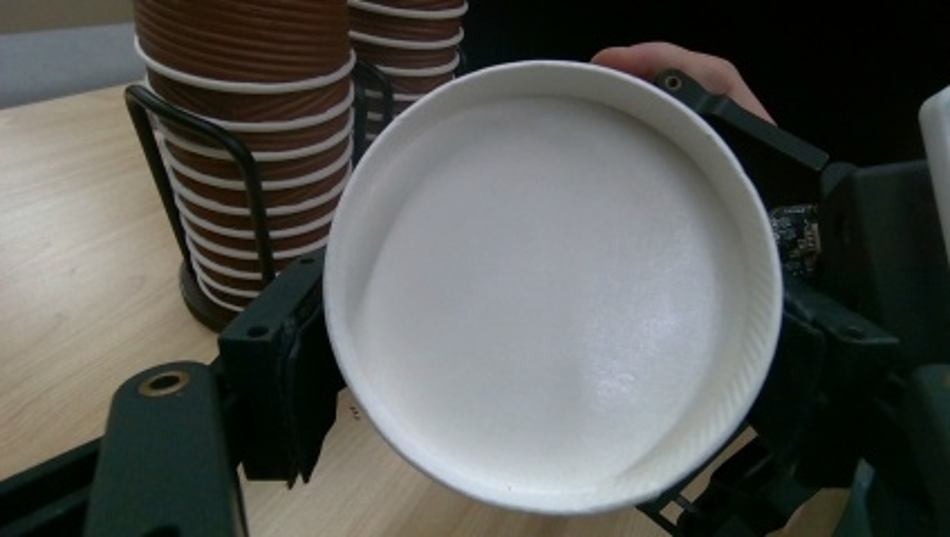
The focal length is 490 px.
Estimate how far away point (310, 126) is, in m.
0.209
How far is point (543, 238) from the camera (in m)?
0.086
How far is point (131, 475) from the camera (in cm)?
5.2
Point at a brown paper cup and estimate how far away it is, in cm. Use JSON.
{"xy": [554, 278], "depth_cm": 8.5}
